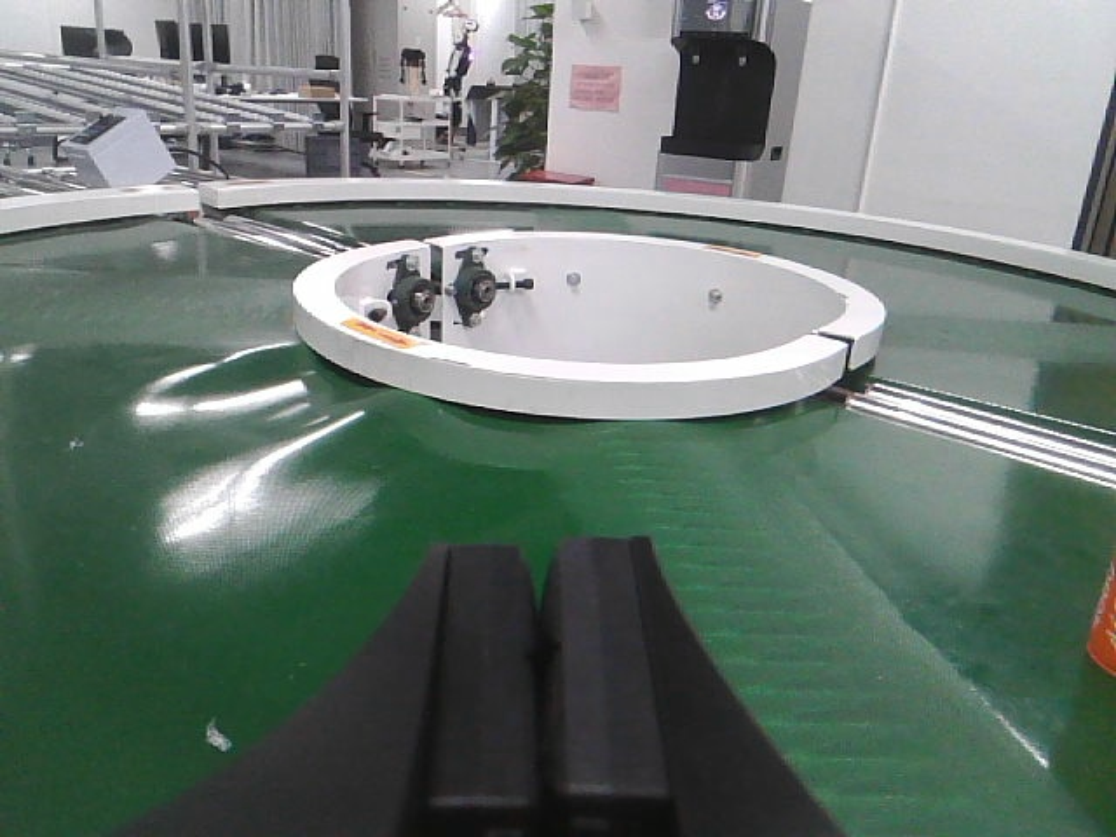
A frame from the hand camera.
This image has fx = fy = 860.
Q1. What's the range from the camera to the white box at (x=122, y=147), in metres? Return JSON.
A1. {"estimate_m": 1.634}

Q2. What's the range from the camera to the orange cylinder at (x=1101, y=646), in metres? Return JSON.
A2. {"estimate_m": 0.408}

